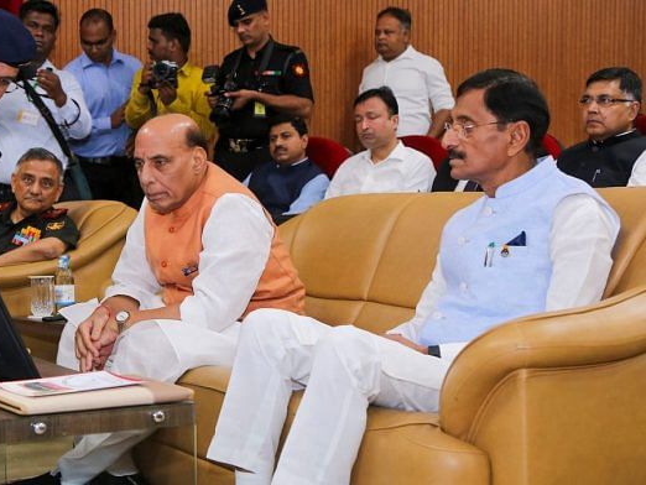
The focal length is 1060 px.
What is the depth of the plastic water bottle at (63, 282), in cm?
413.9
